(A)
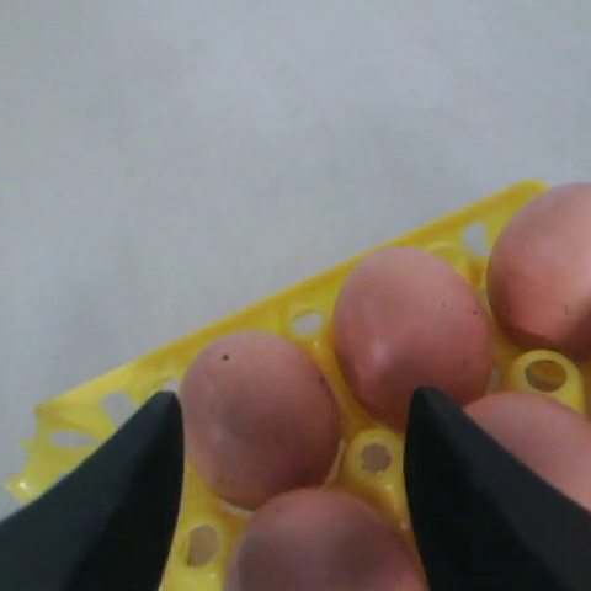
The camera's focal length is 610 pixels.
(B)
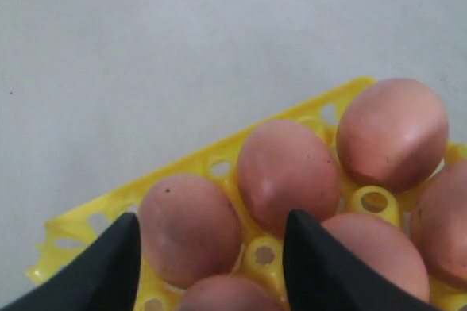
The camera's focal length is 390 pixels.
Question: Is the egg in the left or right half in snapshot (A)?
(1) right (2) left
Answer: (1) right

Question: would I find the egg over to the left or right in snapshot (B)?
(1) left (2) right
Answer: (2) right

